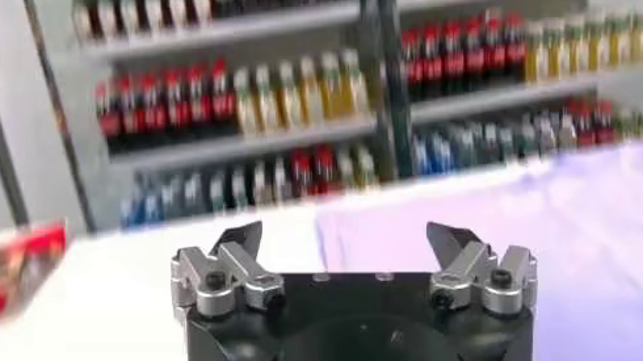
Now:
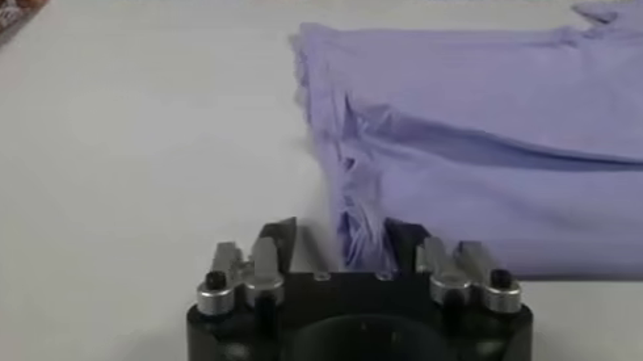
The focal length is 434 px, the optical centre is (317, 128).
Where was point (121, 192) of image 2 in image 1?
out of view
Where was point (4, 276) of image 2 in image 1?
out of view
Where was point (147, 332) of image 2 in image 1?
out of view
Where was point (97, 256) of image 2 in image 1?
out of view
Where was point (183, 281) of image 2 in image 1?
out of view
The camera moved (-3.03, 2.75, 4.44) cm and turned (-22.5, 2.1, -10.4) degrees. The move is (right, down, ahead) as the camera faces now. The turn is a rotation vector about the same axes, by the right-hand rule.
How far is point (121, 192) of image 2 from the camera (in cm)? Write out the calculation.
In image 1: out of view, so can't triangulate
Depth by eye ~ 26.7 cm
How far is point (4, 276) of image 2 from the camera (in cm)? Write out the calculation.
In image 1: out of view, so can't triangulate
Depth by eye ~ 21.9 cm
